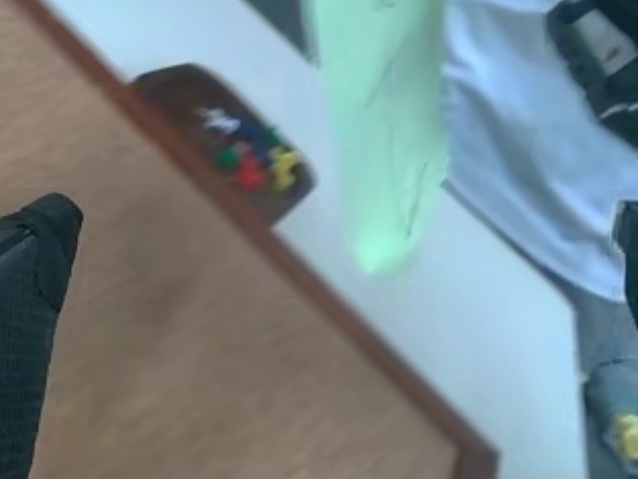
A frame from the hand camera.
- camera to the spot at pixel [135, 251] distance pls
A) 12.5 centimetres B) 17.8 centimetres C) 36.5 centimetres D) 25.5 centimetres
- D)
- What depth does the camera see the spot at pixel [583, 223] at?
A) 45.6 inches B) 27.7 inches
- B)
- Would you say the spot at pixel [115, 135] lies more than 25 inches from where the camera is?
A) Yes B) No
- B)
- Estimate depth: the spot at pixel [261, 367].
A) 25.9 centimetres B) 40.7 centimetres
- A)
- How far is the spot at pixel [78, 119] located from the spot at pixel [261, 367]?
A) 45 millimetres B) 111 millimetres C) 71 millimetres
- B)
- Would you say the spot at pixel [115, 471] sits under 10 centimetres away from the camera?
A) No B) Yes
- A)
